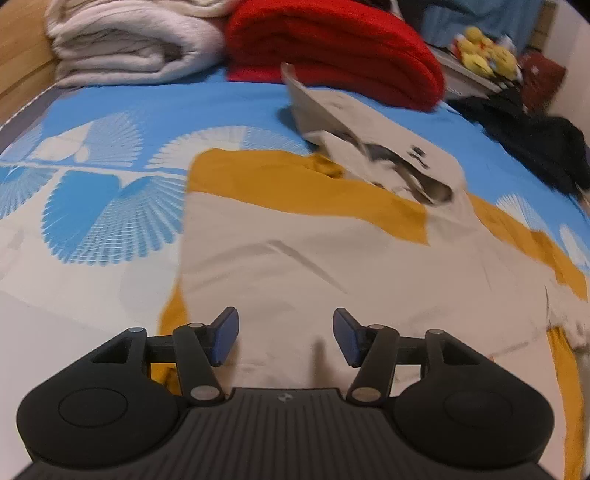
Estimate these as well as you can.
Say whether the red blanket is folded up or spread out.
folded up
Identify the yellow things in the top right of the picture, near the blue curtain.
stuffed toys
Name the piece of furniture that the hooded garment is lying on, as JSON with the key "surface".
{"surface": "bed"}
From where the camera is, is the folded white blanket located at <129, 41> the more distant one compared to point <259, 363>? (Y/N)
Y
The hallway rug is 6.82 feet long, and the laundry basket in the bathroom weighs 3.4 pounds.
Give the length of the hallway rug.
6.82 feet
